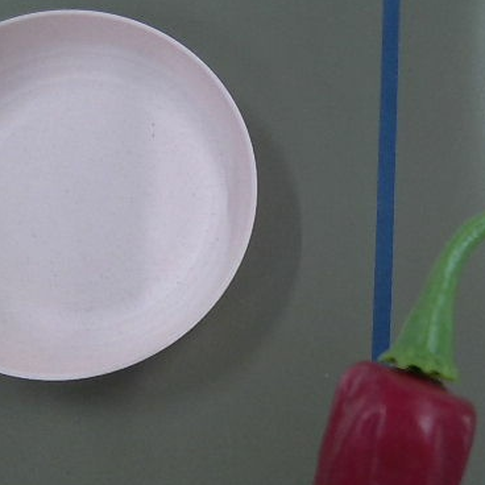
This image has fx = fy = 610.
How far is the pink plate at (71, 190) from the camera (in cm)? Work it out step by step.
Real span ≈ 20.1 cm
Edges: (74, 11), (74, 378)
Apparent span = 378 - 11 = 367 px
Depth = focal length · real span / apparent span = 610 · 20.1 / 367 = 33.4 cm
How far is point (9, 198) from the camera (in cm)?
34.0
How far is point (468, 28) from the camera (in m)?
0.374
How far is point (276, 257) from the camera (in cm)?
34.6
